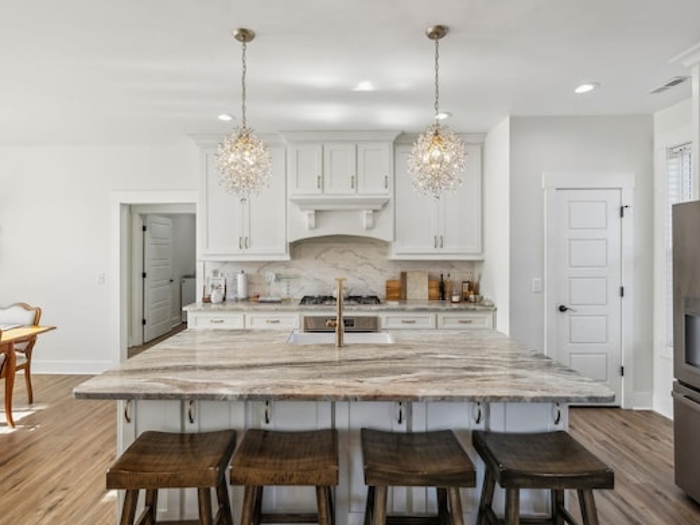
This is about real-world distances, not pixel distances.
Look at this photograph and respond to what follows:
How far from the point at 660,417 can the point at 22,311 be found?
5.70 m

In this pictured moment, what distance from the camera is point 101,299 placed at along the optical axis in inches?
197

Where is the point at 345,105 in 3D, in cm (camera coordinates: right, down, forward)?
(-4, -127, 369)

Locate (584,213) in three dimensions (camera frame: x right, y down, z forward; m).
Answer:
(2.06, -0.43, 4.04)

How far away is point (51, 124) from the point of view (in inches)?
166

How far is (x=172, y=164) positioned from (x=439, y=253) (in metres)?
3.05

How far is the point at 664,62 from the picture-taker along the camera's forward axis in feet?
9.79

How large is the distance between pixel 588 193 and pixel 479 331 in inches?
80.8

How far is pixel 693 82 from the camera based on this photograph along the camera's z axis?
9.24 feet

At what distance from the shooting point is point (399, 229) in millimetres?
4614

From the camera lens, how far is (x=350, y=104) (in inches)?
144

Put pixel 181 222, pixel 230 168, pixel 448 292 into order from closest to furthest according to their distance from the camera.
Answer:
pixel 230 168, pixel 448 292, pixel 181 222

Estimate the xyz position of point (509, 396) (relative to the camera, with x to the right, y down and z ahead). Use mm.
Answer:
(570, 481, 1640)

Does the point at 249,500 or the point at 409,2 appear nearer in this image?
the point at 249,500

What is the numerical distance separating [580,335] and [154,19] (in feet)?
13.1

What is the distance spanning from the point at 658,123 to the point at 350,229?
2.86m

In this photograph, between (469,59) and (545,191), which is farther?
(545,191)

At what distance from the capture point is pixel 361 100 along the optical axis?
3.57 meters

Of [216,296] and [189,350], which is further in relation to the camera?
[216,296]

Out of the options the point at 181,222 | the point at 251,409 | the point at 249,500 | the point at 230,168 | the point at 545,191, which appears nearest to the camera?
the point at 249,500

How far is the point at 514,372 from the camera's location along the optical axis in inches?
76.0

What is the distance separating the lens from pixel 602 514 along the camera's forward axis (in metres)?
2.43

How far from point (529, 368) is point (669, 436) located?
2328mm
